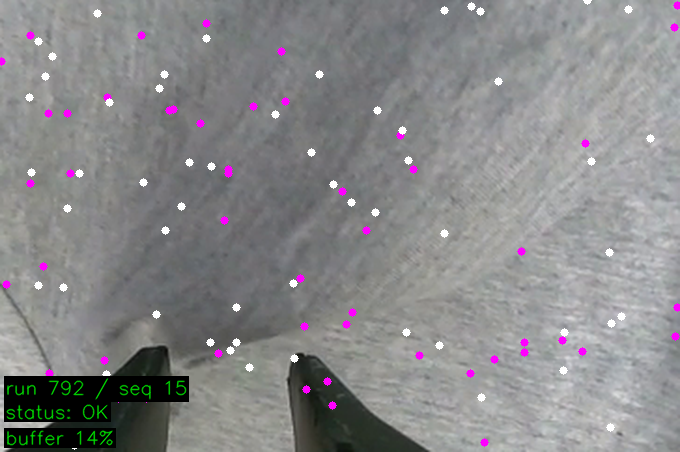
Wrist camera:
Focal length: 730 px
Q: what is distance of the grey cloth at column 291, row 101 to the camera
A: About 0.153 m.
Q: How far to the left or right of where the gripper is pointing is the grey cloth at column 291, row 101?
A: Right: 0.013 m.
